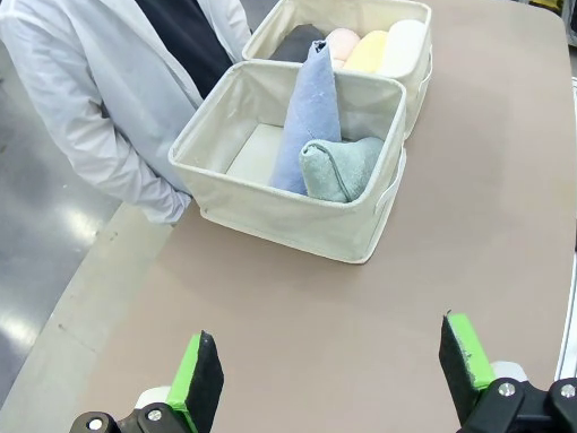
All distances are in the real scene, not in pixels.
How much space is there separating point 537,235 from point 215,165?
0.505 metres

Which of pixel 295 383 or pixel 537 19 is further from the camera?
pixel 537 19

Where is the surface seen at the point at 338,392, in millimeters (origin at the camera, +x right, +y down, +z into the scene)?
(61, 213, 463)

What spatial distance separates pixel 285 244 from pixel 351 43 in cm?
39.2

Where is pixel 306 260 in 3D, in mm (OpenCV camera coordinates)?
(24, 61, 567)

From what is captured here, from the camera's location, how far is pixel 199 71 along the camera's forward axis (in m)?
0.722

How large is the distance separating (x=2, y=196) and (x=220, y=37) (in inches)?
86.84

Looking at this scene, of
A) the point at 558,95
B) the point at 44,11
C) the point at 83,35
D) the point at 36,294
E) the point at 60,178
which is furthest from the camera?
the point at 60,178

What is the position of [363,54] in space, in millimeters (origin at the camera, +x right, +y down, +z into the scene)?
(131, -282, 669)

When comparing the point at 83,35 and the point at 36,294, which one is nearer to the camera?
the point at 83,35

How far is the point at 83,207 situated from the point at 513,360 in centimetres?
202.8

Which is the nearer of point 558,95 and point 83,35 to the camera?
point 83,35

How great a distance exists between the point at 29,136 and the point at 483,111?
283.3cm

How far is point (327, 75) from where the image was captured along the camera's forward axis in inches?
20.67

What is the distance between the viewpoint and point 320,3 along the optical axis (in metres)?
0.704

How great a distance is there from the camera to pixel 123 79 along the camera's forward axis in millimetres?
625

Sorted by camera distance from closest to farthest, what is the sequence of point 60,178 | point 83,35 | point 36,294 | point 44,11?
point 44,11 < point 83,35 < point 36,294 < point 60,178

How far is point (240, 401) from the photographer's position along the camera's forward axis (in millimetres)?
478

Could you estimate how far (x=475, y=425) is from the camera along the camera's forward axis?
7.6 centimetres

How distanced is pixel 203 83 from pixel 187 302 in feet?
1.354

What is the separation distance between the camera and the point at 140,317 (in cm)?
56.5

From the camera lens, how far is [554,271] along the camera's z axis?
479mm

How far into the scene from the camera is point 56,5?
0.481 metres
